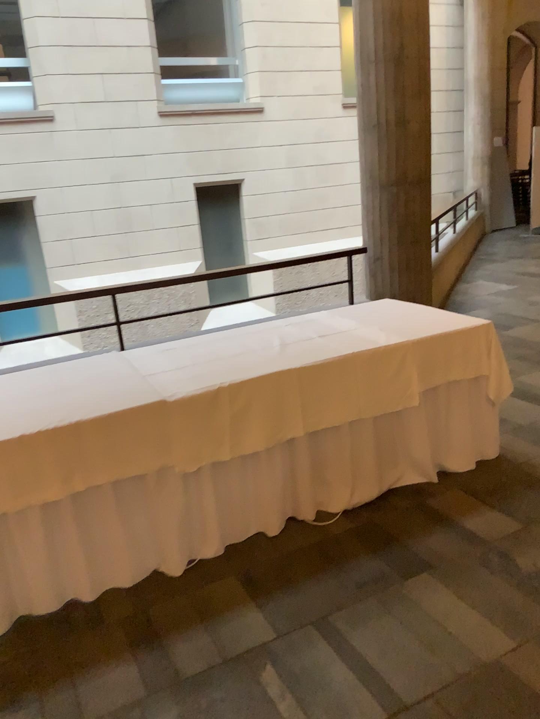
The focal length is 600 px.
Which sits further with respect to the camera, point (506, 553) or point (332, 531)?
point (332, 531)

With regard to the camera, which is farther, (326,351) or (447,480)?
(447,480)

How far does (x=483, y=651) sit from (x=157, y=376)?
1.59 metres

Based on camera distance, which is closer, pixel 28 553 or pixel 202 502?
pixel 28 553

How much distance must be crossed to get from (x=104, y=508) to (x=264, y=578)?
0.68m

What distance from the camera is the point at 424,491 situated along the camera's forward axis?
2.89 meters

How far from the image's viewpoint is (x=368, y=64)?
4258 mm

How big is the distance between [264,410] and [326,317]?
106 centimetres

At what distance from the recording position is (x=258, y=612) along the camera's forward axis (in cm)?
217

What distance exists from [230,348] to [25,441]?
1.09 metres

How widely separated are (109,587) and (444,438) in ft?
5.63

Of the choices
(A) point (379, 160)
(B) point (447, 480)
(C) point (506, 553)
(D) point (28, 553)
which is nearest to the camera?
(D) point (28, 553)

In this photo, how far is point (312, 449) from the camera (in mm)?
2678

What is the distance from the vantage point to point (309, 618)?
2123mm

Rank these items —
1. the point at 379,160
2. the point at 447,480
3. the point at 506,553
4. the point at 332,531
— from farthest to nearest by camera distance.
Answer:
the point at 379,160 > the point at 447,480 > the point at 332,531 > the point at 506,553

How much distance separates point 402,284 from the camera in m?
4.59

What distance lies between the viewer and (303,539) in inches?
102

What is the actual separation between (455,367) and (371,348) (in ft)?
1.68

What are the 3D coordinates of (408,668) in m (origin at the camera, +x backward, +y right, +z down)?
(-1.87, 0.44, 1.00)

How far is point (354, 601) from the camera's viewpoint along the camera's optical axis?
2184mm

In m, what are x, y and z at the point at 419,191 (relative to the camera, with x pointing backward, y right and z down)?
(-4.46, 1.13, -1.20)

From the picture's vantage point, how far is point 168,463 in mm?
2348

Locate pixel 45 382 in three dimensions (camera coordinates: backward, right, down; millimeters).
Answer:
(-2609, -980, 133)
